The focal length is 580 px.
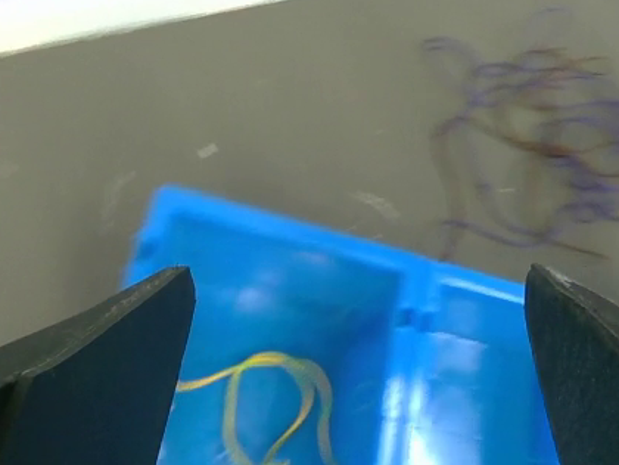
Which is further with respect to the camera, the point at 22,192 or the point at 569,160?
the point at 569,160

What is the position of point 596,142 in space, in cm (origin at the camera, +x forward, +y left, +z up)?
(52.1, -27.1, 8.5)

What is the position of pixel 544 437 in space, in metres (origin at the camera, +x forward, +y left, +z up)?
(0.406, -0.169, -0.147)

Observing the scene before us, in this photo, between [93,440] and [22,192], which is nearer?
[93,440]

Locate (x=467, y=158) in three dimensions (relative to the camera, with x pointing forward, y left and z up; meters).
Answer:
(0.487, -0.137, 0.064)

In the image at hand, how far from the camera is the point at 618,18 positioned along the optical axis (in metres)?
0.580

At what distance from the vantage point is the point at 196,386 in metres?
0.386

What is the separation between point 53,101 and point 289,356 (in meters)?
0.254

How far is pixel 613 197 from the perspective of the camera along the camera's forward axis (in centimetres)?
50.5

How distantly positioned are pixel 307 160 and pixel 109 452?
0.364 metres

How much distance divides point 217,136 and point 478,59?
10.09 inches

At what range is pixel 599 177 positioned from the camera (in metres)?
0.509

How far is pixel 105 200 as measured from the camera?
0.416 m

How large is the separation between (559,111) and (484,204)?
135 millimetres

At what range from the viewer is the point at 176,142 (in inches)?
17.30

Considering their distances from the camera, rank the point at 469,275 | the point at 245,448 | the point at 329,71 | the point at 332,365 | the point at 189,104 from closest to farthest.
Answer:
the point at 469,275, the point at 245,448, the point at 332,365, the point at 189,104, the point at 329,71

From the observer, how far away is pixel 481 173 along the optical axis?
0.485 m

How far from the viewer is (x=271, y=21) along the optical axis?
0.491 m

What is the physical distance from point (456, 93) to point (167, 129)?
252 mm

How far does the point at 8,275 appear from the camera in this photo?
1.275ft

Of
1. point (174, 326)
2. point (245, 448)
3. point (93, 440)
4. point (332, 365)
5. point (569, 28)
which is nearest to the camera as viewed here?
point (93, 440)

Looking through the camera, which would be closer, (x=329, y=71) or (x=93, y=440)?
(x=93, y=440)

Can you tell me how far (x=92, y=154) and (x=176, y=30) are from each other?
0.415 ft
